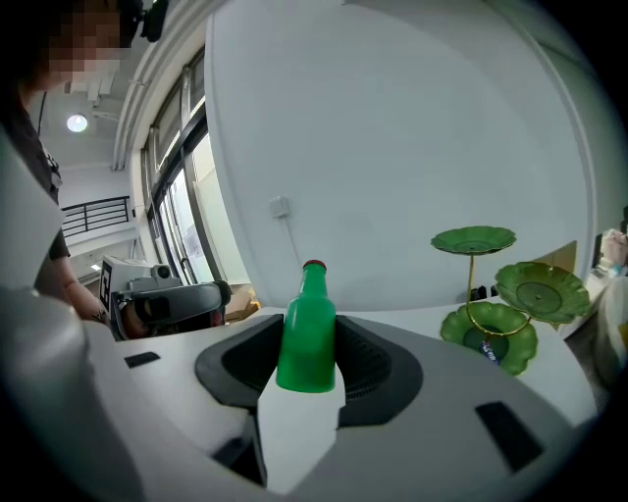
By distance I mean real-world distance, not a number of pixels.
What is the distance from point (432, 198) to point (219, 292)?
2.208 feet

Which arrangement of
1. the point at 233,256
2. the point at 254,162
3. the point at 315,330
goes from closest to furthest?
1. the point at 315,330
2. the point at 254,162
3. the point at 233,256

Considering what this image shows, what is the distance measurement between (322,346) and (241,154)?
94.5 centimetres

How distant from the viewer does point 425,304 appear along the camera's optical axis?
0.544 m

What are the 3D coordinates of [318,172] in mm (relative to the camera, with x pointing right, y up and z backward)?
(36, 317, -594)

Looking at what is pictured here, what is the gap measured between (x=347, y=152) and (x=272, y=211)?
1.426ft

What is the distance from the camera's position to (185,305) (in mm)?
104

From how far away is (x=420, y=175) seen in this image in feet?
1.464

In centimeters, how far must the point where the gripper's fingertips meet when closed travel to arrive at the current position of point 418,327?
46.1

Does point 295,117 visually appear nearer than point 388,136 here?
No

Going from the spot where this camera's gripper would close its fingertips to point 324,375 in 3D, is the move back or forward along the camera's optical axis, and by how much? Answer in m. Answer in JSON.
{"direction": "back", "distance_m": 0.035}

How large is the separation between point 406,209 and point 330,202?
30.9cm

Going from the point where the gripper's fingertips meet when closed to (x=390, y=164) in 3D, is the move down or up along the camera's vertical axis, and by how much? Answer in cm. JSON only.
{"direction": "up", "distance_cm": 36.4}

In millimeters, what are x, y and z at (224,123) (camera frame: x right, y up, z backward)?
(-552, 793, -708)

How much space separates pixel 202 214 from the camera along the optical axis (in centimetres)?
151.0

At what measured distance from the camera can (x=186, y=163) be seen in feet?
4.470

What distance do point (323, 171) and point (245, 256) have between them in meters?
0.648

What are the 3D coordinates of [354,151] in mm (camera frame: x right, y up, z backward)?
(178, 376, -517)

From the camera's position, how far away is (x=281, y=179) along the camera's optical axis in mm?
669

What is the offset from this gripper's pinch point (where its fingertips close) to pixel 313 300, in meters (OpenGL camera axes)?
(0.009, 0.016, 0.011)

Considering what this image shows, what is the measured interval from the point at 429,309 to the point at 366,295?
28.4 centimetres

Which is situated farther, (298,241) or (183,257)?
(183,257)

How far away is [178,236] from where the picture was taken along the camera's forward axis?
184.2cm

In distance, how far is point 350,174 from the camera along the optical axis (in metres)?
0.547

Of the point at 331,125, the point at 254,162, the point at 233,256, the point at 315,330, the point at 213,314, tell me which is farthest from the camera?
the point at 233,256

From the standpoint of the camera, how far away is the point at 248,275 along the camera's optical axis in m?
0.886

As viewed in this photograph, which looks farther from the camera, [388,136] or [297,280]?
[297,280]
